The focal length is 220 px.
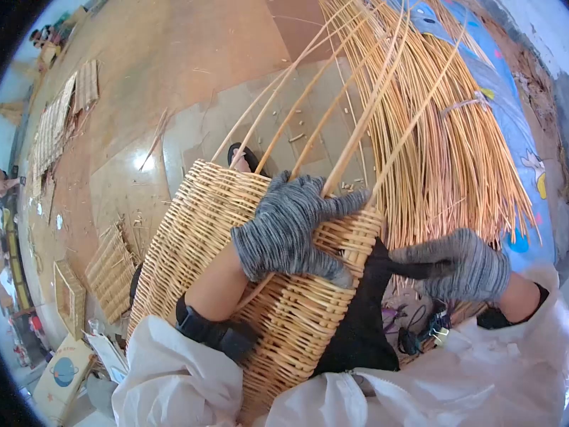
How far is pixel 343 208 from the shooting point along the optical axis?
8.56 inches

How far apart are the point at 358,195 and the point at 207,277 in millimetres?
187

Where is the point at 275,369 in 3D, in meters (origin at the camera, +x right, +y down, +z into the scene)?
(-0.016, 0.189, 0.218)

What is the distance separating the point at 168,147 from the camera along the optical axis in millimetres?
726

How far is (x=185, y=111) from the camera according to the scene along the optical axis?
2.344ft

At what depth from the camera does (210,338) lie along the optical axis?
206 millimetres

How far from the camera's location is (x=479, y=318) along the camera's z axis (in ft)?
0.615

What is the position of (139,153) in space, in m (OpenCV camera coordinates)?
(-0.624, -0.259, 0.761)

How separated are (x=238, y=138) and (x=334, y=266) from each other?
2.191ft

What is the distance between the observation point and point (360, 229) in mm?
223

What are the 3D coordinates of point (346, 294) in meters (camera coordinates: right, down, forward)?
(0.064, 0.086, 0.213)

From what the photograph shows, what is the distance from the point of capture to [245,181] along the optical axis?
31.7cm

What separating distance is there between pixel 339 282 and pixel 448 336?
256 mm

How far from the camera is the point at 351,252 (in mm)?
220

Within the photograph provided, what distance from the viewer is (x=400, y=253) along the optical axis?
19.7 centimetres
